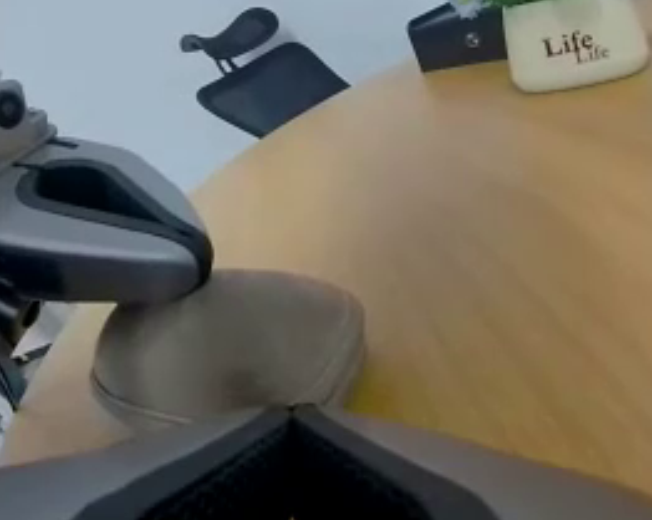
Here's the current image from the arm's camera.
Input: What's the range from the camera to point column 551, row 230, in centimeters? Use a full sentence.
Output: Point column 551, row 230 lies at roughly 17.1 centimeters from the camera.
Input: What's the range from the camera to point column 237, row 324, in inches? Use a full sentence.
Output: Point column 237, row 324 lies at roughly 5.4 inches from the camera.
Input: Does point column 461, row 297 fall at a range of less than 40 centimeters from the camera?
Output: Yes
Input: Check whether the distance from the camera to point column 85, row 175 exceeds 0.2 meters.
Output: No
